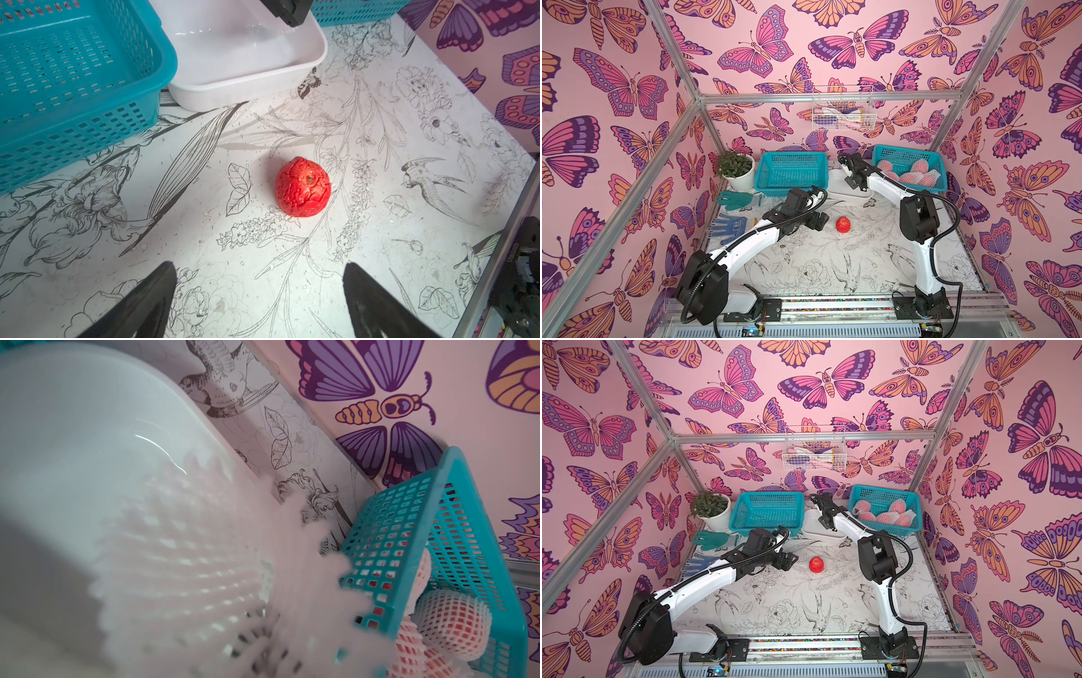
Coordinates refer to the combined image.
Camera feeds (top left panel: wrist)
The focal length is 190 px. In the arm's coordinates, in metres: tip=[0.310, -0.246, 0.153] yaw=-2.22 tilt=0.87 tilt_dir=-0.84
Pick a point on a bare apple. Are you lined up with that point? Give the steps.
Bare apple: pixel (303, 187)
Spot straight below the gripper: (235, 257)
Gap right in the image ~ 0.064 m
Gap up in the image ~ 0.068 m
Image right, in the arm's axes = (cos(yaw), sin(yaw)) = (cos(-2.22), sin(-2.22)) = (-0.605, -0.797)
Image up, in the arm's axes = (-sin(yaw), cos(yaw)) = (0.797, -0.605)
Move = gap right * image right + gap up * image up = 0.064 * (-0.605, -0.797) + 0.068 * (0.797, -0.605) = (0.015, -0.092) m
New position = tip + move = (0.310, -0.246) + (0.015, -0.092) = (0.325, -0.338) m
Distance to move = sqrt(0.015**2 + (-0.092)**2) = 0.093 m
Lined up (within 0.02 m)? 0.093 >= 0.02, so no
